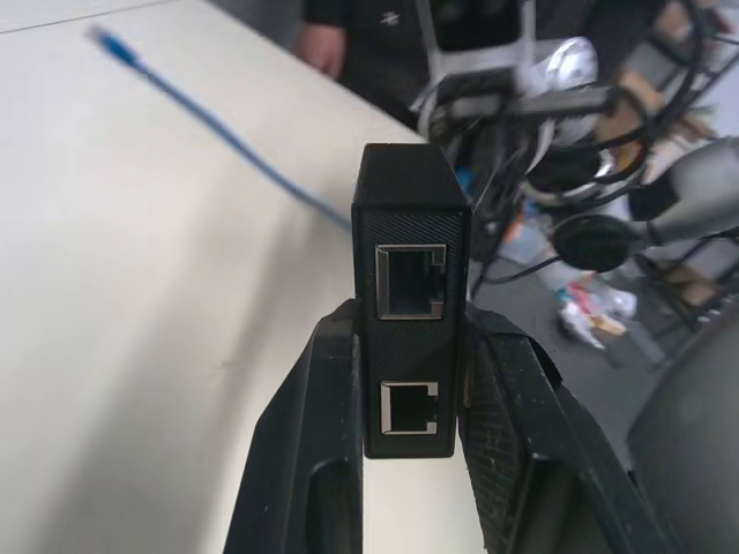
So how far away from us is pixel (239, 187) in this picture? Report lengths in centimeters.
33.1 centimeters
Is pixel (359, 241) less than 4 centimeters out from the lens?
Nope
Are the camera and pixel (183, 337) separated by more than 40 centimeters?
Nope
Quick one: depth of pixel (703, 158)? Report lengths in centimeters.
31.4 centimeters
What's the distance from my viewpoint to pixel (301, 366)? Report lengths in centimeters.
7.2 centimeters
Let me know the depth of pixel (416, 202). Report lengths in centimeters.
7.9 centimeters
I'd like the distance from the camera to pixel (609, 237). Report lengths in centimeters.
33.2 centimeters
